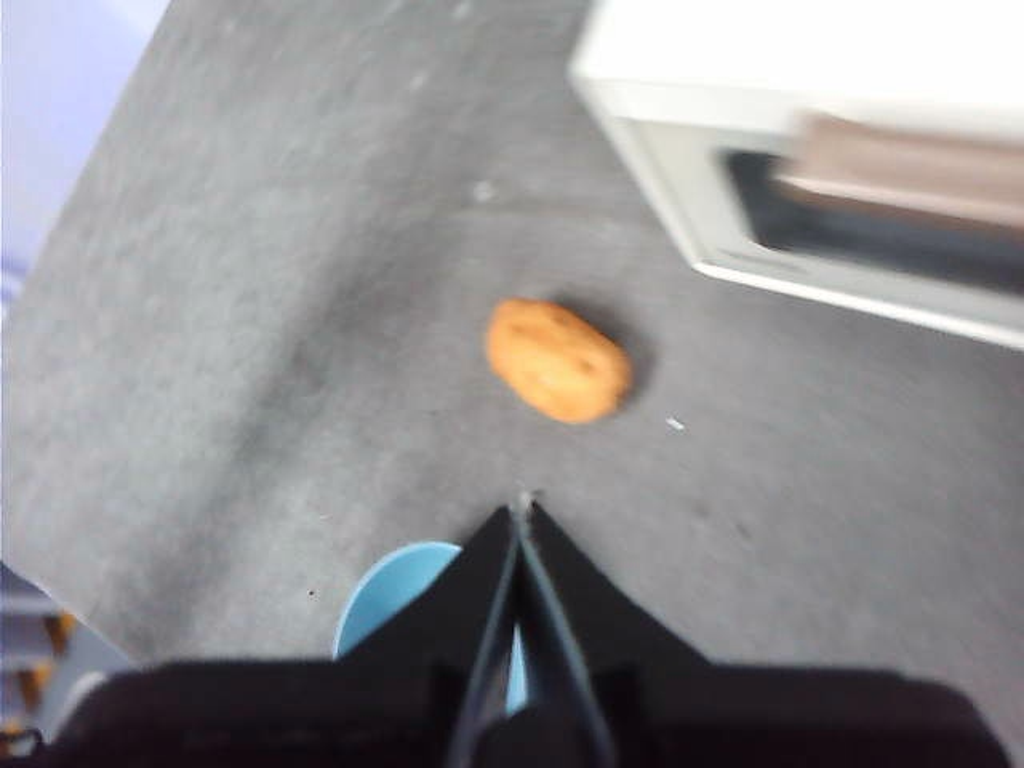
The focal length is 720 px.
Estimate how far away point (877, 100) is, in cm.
21.8
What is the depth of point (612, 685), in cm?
6.7
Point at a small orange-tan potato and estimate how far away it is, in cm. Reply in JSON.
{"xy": [560, 364], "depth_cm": 39.9}
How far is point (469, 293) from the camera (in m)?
0.51
